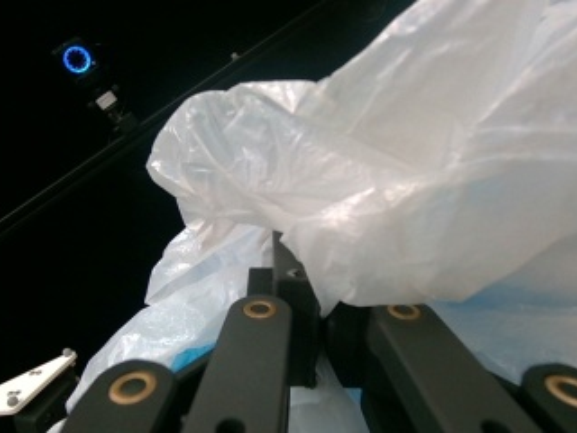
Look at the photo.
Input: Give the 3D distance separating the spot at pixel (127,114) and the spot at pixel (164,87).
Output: 0.116 meters
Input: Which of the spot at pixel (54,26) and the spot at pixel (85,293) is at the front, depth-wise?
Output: the spot at pixel (54,26)
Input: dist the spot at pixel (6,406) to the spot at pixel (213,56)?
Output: 0.884 meters
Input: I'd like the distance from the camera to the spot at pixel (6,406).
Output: 0.272 meters
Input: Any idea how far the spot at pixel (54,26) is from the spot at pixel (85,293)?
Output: 0.612 meters
